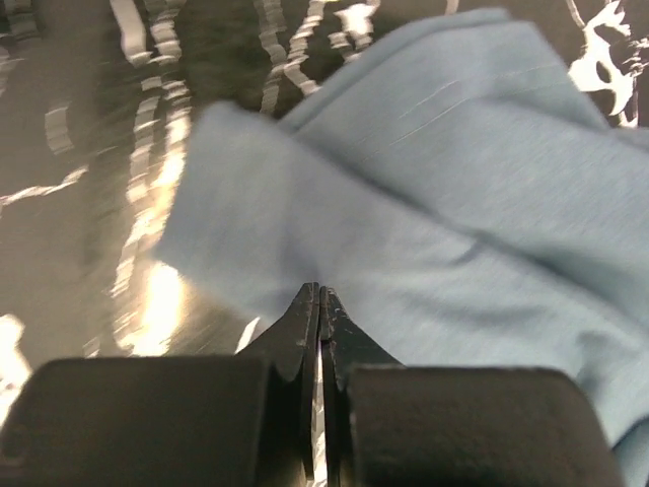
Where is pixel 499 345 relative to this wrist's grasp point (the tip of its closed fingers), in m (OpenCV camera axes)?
(0.068, 0.018, 0.001)

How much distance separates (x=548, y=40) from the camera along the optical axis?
0.140 meters

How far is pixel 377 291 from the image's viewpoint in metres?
0.147

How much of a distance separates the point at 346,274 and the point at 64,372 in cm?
11.5

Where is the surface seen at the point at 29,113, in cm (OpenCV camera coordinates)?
(-9.9, -4.5, 13.0)

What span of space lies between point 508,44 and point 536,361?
0.379 ft

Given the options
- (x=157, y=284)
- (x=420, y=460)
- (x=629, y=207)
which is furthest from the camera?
(x=157, y=284)

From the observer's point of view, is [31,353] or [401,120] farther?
[31,353]

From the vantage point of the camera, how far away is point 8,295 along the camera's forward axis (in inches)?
5.84

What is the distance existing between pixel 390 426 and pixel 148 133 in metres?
0.135

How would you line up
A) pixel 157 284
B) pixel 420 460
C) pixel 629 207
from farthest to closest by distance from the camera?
pixel 157 284
pixel 629 207
pixel 420 460

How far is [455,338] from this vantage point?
151 mm

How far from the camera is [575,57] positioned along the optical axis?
142 mm

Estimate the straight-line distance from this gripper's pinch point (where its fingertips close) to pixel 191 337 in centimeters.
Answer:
5.7

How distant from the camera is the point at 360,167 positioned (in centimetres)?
13.7

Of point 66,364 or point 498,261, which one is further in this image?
point 498,261

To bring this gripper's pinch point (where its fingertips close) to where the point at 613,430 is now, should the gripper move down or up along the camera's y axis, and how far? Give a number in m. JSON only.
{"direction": "down", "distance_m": 0.053}

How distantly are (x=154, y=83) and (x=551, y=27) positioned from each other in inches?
5.48

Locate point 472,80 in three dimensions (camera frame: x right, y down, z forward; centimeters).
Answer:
(4.7, -5.4, 12.7)

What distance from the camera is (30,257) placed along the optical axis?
0.145 metres

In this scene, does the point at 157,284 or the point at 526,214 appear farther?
the point at 157,284

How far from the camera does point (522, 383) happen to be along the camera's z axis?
0.034 m

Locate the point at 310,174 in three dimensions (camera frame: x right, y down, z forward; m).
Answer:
(-0.005, -0.025, 0.136)

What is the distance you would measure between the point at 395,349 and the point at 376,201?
0.196 feet

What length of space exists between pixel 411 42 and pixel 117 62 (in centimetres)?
9.7

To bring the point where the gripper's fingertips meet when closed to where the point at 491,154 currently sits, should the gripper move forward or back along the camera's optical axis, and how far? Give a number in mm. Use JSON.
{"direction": "back", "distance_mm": 21}

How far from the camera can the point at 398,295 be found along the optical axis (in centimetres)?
14.7
